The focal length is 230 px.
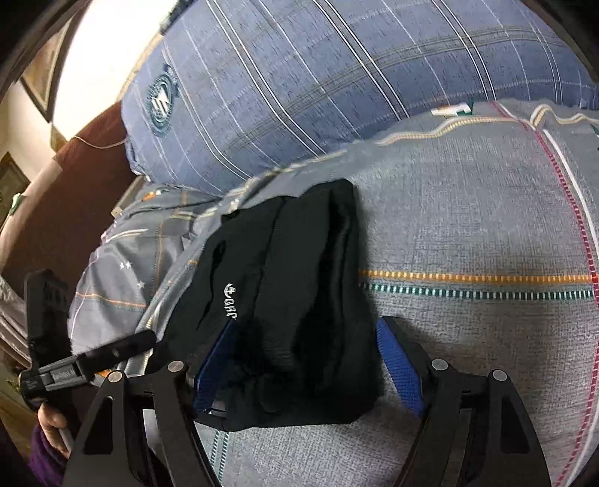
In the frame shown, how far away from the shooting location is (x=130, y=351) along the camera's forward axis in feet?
0.408

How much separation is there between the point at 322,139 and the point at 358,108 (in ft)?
0.263

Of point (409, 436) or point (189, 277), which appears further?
point (189, 277)

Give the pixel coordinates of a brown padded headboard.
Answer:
[75, 188]

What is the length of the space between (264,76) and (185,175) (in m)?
0.291

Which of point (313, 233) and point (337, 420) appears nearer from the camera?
point (337, 420)

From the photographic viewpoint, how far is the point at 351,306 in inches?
4.76

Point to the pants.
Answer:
(292, 270)

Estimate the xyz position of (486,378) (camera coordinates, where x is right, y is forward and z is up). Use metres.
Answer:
(0.070, 0.059, -0.047)

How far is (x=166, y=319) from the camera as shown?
288mm

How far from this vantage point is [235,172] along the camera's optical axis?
16.48 inches

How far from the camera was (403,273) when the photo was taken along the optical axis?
0.430 ft

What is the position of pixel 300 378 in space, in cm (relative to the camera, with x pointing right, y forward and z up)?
(-0.2, 10.0, -5.8)

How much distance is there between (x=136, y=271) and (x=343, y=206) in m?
0.413

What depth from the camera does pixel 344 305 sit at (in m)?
0.121

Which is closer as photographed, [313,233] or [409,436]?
[409,436]

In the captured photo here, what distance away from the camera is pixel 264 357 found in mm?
111

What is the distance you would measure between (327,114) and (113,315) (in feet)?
1.653

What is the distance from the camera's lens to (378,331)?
11.2cm
